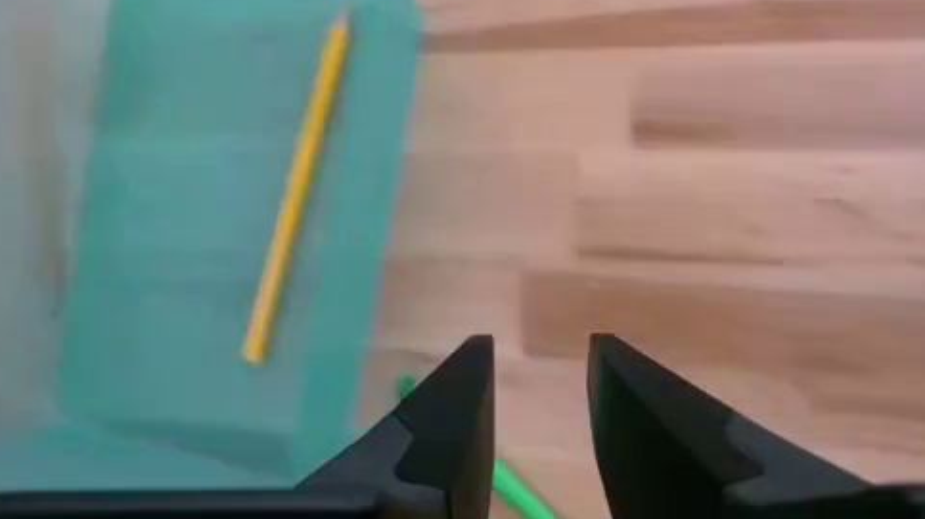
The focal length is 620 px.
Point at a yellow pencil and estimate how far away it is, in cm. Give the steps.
Location: (295, 186)
Edges: (251, 360), (343, 14)
Apparent size = sqrt((343 - 251)^2 + (360 - 14)^2) = 358 px
Actual size: about 17.2 cm
Depth = focal length * actual size / apparent size = 620 * 17.2 / 358 = 29.8 cm
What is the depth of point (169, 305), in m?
0.314
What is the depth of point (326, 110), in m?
0.295
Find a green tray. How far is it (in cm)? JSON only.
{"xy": [37, 292], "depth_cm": 32.7}
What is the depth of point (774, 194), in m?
0.255
